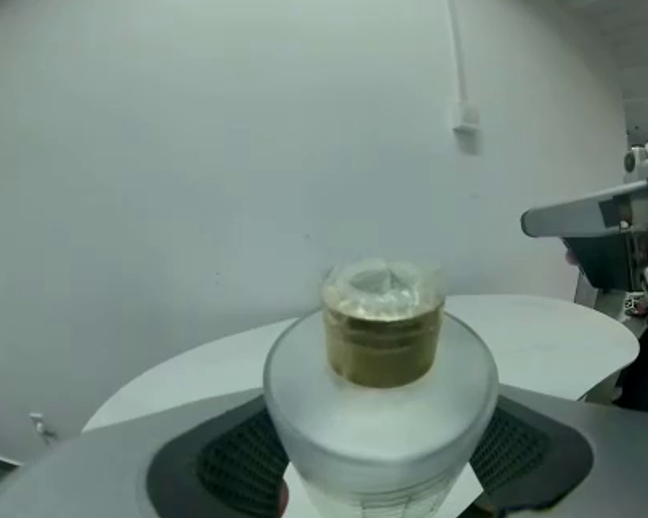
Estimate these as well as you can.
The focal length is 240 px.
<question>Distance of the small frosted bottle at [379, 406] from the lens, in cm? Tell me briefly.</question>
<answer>I'd say 5.3cm.</answer>
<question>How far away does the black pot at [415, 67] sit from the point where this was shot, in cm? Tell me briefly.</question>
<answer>This photo doesn't show any black pot.</answer>
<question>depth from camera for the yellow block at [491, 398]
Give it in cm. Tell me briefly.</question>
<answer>The camera can't see the yellow block from here.</answer>
